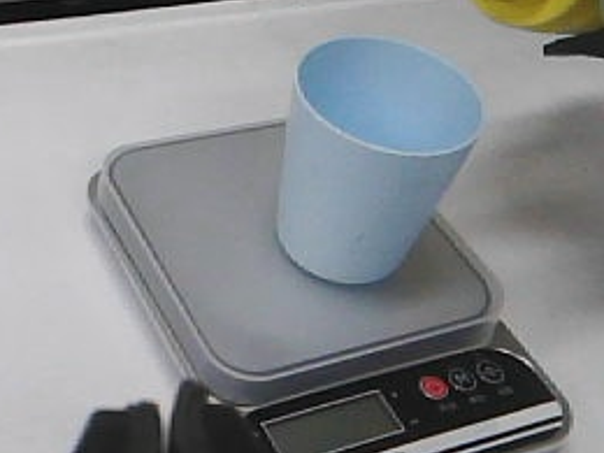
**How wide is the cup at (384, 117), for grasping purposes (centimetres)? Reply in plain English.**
The breadth of the cup at (384, 117) is about 6.5 cm.

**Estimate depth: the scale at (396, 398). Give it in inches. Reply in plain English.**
The depth of the scale at (396, 398) is 18.0 in.

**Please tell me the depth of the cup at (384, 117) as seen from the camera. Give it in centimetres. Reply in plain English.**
The z-distance from the camera to the cup at (384, 117) is 47.9 cm.

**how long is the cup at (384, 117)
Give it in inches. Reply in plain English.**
Measured end to end, the cup at (384, 117) is approximately 4.0 in.

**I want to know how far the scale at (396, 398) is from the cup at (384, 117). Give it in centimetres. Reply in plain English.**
Straight-line distance, the scale at (396, 398) to the cup at (384, 117): 11.7 cm.

